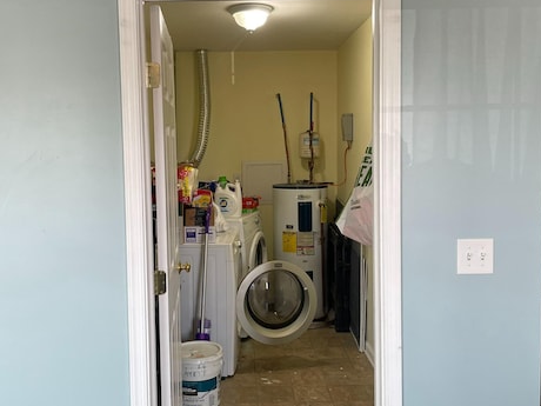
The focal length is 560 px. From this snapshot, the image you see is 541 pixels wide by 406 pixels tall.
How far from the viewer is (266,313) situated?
408 cm

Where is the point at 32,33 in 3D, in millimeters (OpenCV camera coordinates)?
(-760, -540, 1745)

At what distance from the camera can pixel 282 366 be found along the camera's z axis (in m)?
3.77

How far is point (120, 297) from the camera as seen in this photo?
1845 millimetres

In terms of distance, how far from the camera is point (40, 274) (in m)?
1.83

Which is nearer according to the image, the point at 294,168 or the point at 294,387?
the point at 294,387

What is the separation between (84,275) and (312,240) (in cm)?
286

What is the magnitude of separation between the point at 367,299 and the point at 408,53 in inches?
94.4

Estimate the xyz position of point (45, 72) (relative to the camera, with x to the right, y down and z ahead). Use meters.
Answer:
(-0.72, -0.42, 1.77)

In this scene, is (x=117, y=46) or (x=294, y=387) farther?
(x=294, y=387)

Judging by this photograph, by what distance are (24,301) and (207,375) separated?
4.37 feet

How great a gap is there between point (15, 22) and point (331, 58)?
370cm

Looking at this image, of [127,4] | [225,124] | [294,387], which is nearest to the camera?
[127,4]

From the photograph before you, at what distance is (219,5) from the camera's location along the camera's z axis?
334 centimetres

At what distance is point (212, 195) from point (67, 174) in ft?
6.38

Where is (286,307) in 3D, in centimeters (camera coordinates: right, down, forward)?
(11, 76, 414)

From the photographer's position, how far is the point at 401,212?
1.87 metres

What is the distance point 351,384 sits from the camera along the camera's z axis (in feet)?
11.4

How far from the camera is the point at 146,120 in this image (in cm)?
184

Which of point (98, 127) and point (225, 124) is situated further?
point (225, 124)

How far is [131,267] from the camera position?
1.83 m

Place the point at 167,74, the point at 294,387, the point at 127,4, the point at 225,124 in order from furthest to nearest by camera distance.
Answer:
1. the point at 225,124
2. the point at 294,387
3. the point at 167,74
4. the point at 127,4

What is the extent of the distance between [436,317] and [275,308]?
2.35 meters
